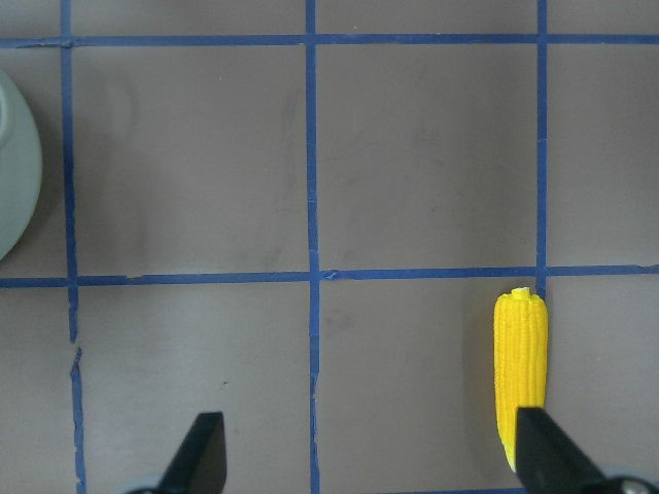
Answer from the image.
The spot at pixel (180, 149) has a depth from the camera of 47.9 centimetres.
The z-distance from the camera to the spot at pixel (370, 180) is 48.6 centimetres.
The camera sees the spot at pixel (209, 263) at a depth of 48.6 centimetres.
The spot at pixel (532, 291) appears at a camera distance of 49.8 centimetres.
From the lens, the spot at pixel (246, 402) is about 49.5 centimetres away.
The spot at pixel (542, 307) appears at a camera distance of 46.1 centimetres.
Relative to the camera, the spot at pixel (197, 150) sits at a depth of 47.9 centimetres.
